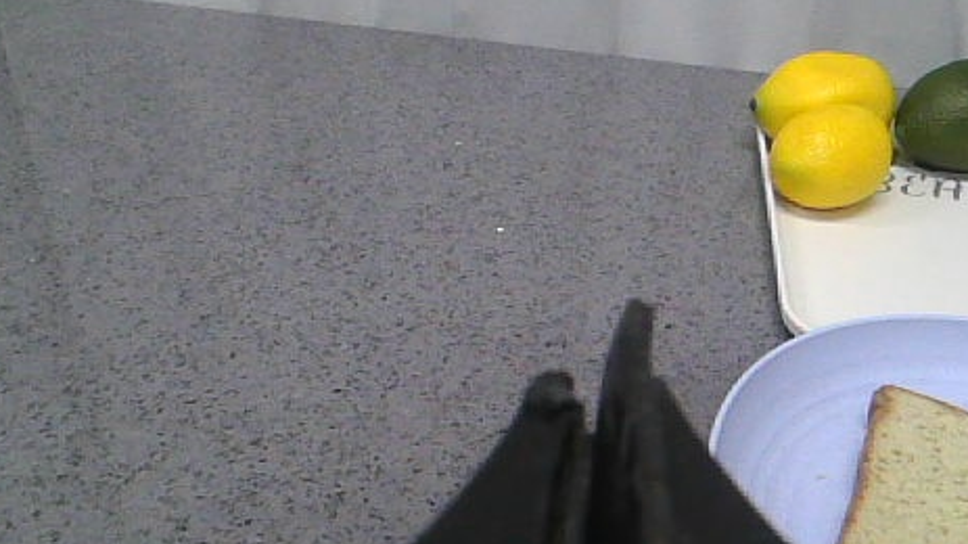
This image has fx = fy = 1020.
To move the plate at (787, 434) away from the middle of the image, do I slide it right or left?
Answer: Right.
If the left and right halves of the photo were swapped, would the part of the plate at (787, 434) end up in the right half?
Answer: No.
